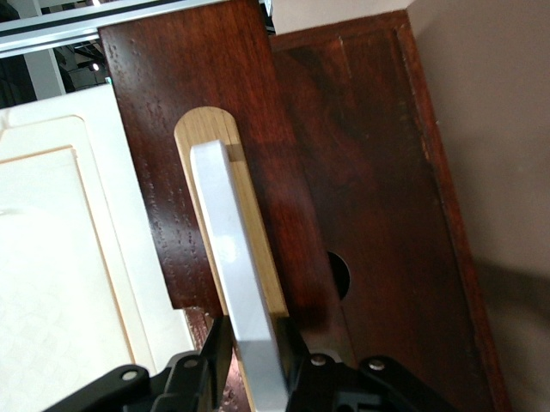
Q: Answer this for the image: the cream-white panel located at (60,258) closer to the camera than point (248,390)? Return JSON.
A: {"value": false}
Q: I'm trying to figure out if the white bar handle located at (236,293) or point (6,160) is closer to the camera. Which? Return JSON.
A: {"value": "white bar handle located at (236,293)"}
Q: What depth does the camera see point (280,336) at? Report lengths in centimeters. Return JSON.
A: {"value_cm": 14.3}
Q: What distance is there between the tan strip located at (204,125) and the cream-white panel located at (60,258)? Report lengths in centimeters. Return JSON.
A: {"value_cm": 14.5}
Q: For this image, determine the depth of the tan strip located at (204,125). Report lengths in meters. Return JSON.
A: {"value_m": 0.155}
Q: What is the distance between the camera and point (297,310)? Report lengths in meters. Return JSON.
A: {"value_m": 0.165}
